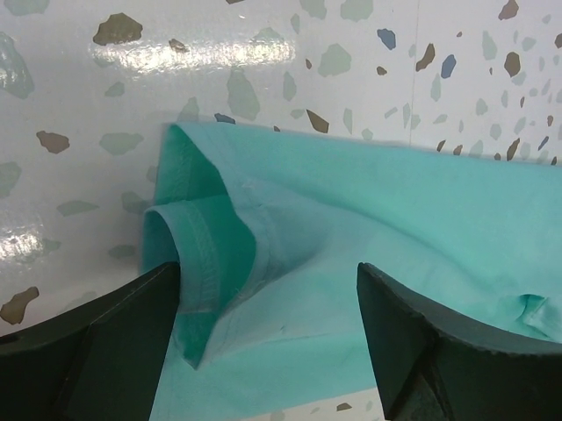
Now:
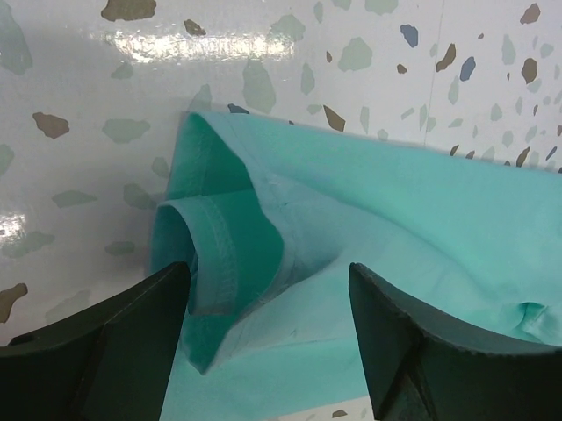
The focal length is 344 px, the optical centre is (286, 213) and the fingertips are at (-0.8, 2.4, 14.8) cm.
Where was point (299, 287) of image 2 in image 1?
[281, 284]
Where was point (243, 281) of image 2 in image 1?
[225, 280]
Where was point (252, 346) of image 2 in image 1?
[241, 342]
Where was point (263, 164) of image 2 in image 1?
[239, 169]
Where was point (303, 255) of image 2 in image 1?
[278, 253]
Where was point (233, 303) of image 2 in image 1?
[217, 300]
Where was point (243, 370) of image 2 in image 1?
[237, 366]
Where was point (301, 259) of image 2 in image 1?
[276, 256]
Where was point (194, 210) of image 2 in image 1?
[176, 215]
